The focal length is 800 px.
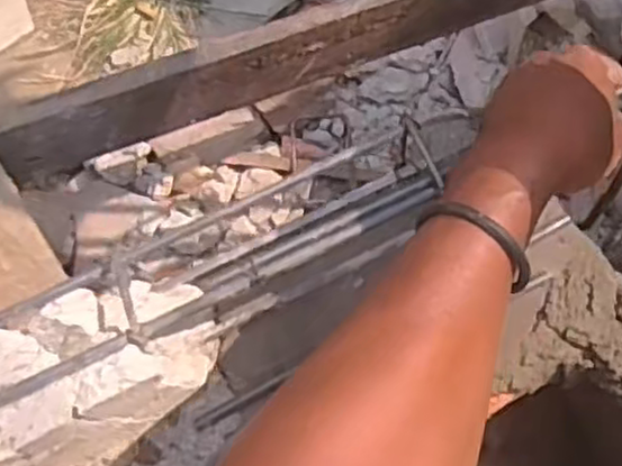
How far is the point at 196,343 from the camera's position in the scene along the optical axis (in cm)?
50.1

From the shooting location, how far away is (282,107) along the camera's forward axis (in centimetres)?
80.3

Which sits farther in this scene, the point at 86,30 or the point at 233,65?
the point at 86,30

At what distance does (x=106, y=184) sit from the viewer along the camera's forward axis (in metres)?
0.791

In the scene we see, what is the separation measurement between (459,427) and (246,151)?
1.699 feet

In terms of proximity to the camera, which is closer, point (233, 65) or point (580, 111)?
point (580, 111)

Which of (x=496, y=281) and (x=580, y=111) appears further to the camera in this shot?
(x=580, y=111)

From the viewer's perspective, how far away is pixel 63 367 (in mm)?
432

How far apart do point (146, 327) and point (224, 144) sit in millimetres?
397

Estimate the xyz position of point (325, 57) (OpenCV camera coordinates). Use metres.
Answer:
(0.012, -0.143, 0.643)

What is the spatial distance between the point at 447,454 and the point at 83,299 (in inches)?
9.06

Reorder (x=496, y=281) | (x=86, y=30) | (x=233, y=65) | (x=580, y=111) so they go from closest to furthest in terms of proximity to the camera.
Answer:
1. (x=496, y=281)
2. (x=580, y=111)
3. (x=233, y=65)
4. (x=86, y=30)

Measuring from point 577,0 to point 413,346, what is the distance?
26.22 inches

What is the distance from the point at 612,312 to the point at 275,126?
1.323ft

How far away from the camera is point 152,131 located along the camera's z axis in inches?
25.86

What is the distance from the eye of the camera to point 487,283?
35.0 cm

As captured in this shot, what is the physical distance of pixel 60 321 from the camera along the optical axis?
448 millimetres

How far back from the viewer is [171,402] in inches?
19.15

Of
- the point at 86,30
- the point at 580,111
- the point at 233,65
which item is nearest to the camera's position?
the point at 580,111

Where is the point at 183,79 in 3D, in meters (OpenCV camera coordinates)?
(-0.093, -0.115, 0.601)

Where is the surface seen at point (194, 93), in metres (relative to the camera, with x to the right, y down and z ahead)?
(-0.088, -0.108, 0.624)

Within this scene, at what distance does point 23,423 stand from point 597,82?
337 millimetres

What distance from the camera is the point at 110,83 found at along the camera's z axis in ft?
1.932
